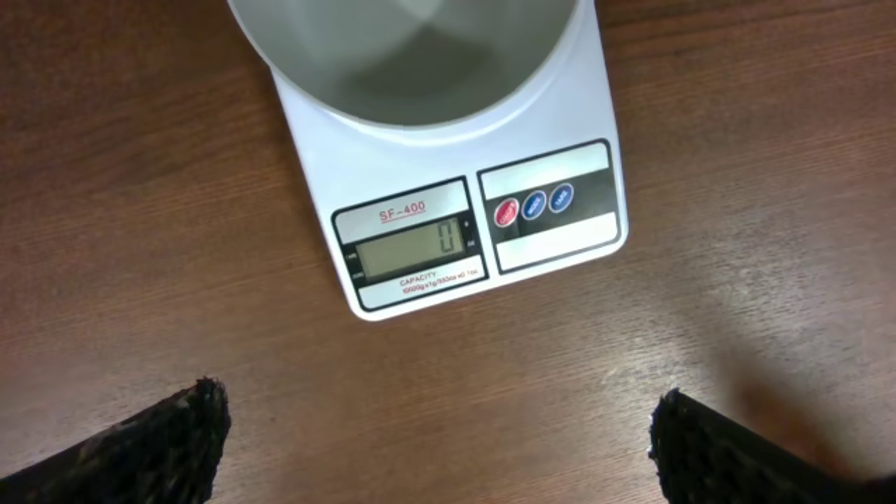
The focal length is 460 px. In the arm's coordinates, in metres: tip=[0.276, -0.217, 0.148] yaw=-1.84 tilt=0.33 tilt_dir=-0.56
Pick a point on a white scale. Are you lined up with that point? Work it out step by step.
White scale: pixel (455, 217)
Going straight down, the gripper lands at: (420, 279)
Gap right in the picture: about 0.017 m
Gap up in the picture: about 0.032 m
Picture right, in the arm's axes = (cos(yaw), sin(yaw)) = (cos(-1.84), sin(-1.84)) = (-0.266, -0.964)
Picture up, in the arm's axes = (-sin(yaw), cos(yaw)) = (0.964, -0.266)
Move = gap right * picture right + gap up * picture up = 0.017 * (-0.266, -0.964) + 0.032 * (0.964, -0.266) = (0.026, -0.025) m
Target = tip + move = (0.276, -0.217) + (0.026, -0.025) = (0.302, -0.242) m
Length of the move = sqrt(0.026^2 + (-0.025)^2) = 0.036 m
Lined up (within 0.02 m)? 0.036 >= 0.02, so no
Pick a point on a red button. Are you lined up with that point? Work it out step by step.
Red button: pixel (508, 209)
Going straight down, the gripper lands at: (420, 279)
Gap right in the picture: about 0.044 m
Gap up in the picture: about 0.036 m
Picture right, in the arm's axes = (cos(yaw), sin(yaw)) = (cos(-1.84), sin(-1.84)) = (-0.266, -0.964)
Picture up, in the arm's axes = (-sin(yaw), cos(yaw)) = (0.964, -0.266)
Move = gap right * picture right + gap up * picture up = 0.044 * (-0.266, -0.964) + 0.036 * (0.964, -0.266) = (0.023, -0.052) m
Target = tip + move = (0.276, -0.217) + (0.023, -0.052) = (0.299, -0.269) m
Length of the move = sqrt(0.023^2 + (-0.052)^2) = 0.057 m
Lined up (within 0.02 m)? 0.057 >= 0.02, so no
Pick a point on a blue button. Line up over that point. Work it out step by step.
Blue button: pixel (562, 195)
Going straight down, the gripper lands at: (420, 279)
Gap right in the picture: about 0.071 m
Gap up in the picture: about 0.043 m
Picture right, in the arm's axes = (cos(yaw), sin(yaw)) = (cos(-1.84), sin(-1.84)) = (-0.266, -0.964)
Picture up, in the arm's axes = (-sin(yaw), cos(yaw)) = (0.964, -0.266)
Move = gap right * picture right + gap up * picture up = 0.071 * (-0.266, -0.964) + 0.043 * (0.964, -0.266) = (0.023, -0.080) m
Target = tip + move = (0.276, -0.217) + (0.023, -0.080) = (0.299, -0.297) m
Length of the move = sqrt(0.023^2 + (-0.080)^2) = 0.083 m
Lined up before the move (within 0.02 m)? 0.083 >= 0.02, so no
